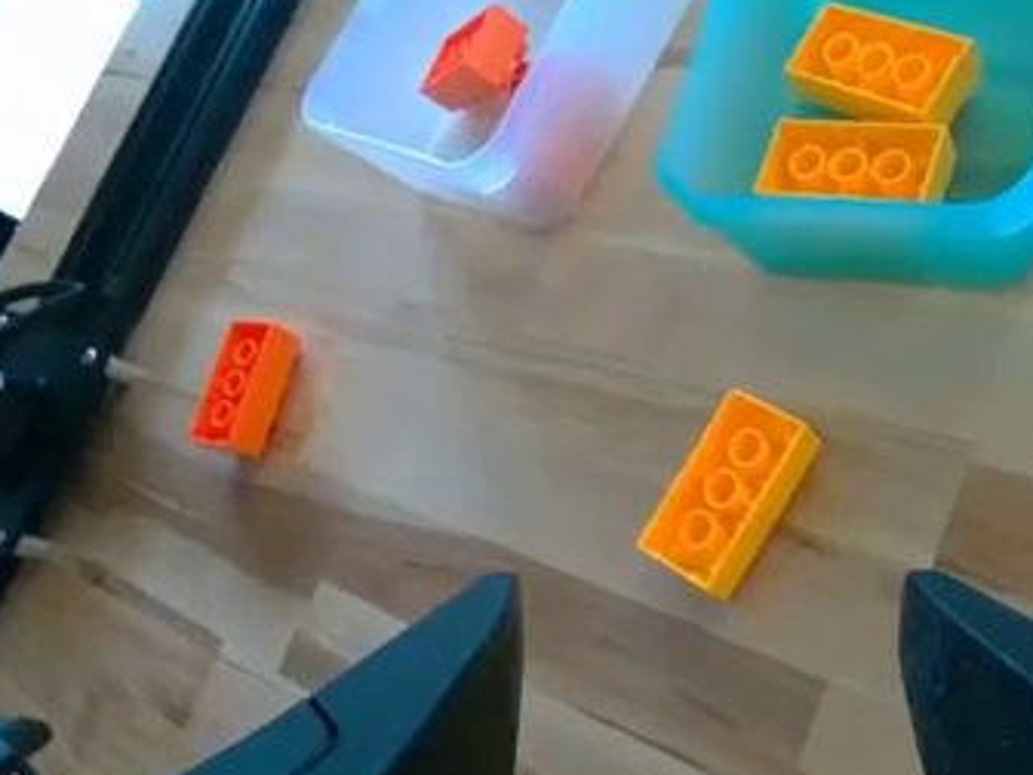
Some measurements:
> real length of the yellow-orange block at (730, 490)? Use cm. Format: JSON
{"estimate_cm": 6.6}
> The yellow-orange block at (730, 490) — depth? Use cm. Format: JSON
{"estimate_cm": 34.7}
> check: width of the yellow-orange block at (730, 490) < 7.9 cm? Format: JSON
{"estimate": true}
